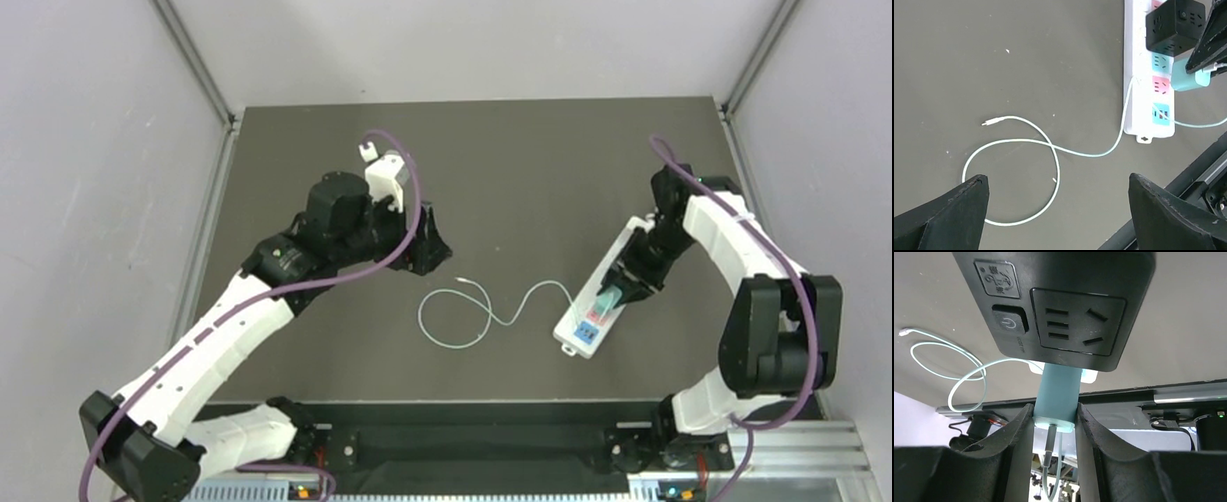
(1) please estimate depth for the spot at pixel (1037, 106)
Report lengths in inches.
Solution: 15.6 in or so.
(2) Which has the larger distance to the camera, the spot at pixel (1217, 109) or the strip at pixel (1137, 48)?
Solution: The spot at pixel (1217, 109) sits farther back.
(3) farther from camera: the spot at pixel (941, 220) or the spot at pixel (1125, 218)?
Solution: The spot at pixel (1125, 218) lies farther out.
(4) Is the spot at pixel (1160, 190) at a shallower depth than the spot at pixel (1057, 29)? (Y/N)
Solution: Y.
(5) What's the distance to the spot at pixel (1168, 120) from the camera position (inches)?
Solution: The camera is 17.4 in from the spot at pixel (1168, 120).
(6) Q: distance between the spot at pixel (1057, 29) and the strip at pixel (1137, 48) (inches)?
Solution: Best guess: 4.9 in.
